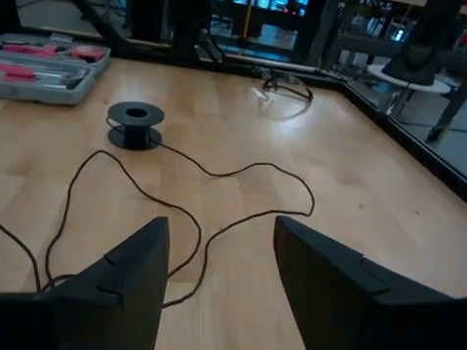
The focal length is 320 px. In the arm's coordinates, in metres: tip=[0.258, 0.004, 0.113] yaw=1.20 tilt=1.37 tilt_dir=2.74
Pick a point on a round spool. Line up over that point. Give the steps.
Round spool: at (134, 136)
Going straight down, the gripper lands: below the picture
Error right in the picture ≈ -0.064 m
Error up in the picture ≈ 0.262 m
Picture right, in the arm's axes = (cos(yaw), sin(yaw)) = (cos(1.20), sin(1.20)) = (0.362, 0.932)
Picture up, in the arm's axes = (-sin(yaw), cos(yaw)) = (-0.932, 0.362)
Move = error right * picture right + error up * picture up = -0.064 * (0.362, 0.932) + 0.262 * (-0.932, 0.362) = (-0.267, 0.035) m
New position = tip + move = (0.258, 0.004) + (-0.267, 0.035) = (-0.009, 0.039) m
Length of the move = sqrt((-0.267)^2 + 0.035^2) = 0.269 m
Lined up already (within 0.02 m)? 0.269 >= 0.02, so no
